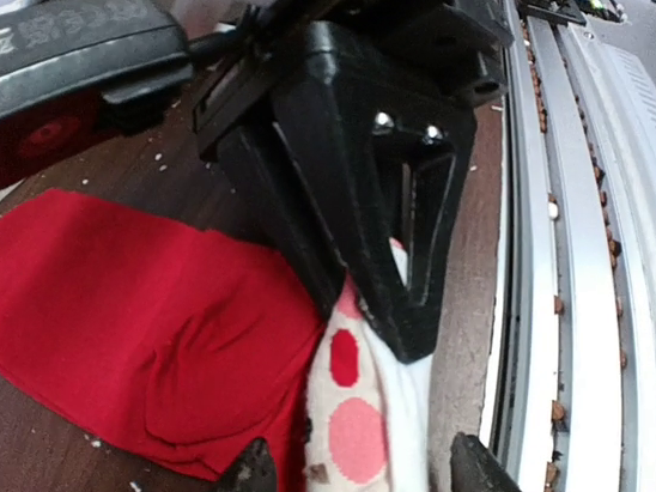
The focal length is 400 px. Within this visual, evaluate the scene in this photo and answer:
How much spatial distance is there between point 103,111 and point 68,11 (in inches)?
0.90

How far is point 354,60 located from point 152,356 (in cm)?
10.7

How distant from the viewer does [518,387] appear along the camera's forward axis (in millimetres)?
120

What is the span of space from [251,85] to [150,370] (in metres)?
0.092

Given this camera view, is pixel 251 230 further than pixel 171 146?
No

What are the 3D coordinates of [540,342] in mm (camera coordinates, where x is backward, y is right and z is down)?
(-127, 76, 35)

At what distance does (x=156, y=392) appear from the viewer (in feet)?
0.369

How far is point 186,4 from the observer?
3.08 inches

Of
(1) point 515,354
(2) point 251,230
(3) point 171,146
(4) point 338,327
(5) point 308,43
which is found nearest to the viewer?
(5) point 308,43

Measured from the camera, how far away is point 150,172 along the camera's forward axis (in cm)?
18.2

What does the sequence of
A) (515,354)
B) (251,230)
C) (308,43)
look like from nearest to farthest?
(308,43)
(515,354)
(251,230)

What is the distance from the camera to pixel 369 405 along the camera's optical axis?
89mm

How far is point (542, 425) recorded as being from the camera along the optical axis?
110mm

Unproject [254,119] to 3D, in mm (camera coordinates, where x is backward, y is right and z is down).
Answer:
(-108, -21, -35)

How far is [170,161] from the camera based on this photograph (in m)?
0.187

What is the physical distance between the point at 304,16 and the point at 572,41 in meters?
0.308

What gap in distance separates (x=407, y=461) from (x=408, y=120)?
0.083m

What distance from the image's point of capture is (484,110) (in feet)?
0.676

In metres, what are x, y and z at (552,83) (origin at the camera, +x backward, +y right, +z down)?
(-0.229, 0.151, -0.112)

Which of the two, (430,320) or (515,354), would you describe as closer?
(430,320)

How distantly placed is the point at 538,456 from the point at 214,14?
159 millimetres

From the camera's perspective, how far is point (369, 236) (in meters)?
0.093

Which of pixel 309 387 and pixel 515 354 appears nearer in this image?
pixel 309 387
